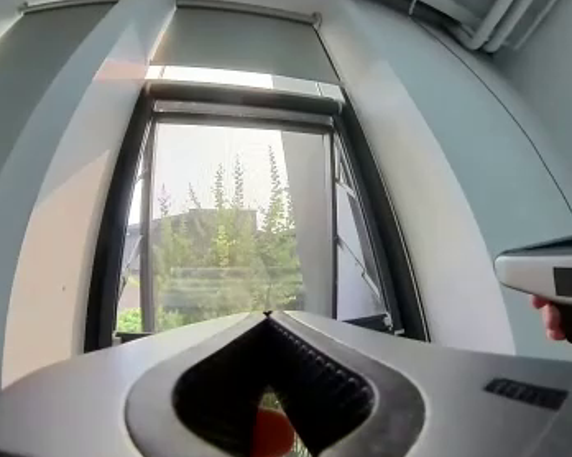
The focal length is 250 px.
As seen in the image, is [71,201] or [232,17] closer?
[71,201]

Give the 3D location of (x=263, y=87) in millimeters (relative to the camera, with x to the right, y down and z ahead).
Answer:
(-75, -488, 774)

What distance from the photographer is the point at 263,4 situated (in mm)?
929

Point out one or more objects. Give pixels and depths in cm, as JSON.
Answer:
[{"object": "grey screen", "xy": [244, 41], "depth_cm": 83.7}]

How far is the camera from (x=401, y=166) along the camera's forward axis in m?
0.65

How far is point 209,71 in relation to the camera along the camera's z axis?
0.74 meters

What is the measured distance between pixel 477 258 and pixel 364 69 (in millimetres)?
717

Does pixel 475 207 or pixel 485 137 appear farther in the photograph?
pixel 485 137

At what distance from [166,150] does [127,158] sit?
0.23 m

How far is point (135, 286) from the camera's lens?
0.73 metres

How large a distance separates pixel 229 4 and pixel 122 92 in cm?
86.0

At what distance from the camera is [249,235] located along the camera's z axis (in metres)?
0.88

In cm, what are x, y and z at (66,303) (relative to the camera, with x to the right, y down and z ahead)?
(-35.9, 13.8, 32.9)

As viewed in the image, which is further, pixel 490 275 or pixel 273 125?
pixel 273 125

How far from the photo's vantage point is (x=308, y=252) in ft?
3.10

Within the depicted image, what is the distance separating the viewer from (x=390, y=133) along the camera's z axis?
681 millimetres

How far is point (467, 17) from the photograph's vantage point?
1.09 metres

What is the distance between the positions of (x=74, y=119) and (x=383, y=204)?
76.0 cm
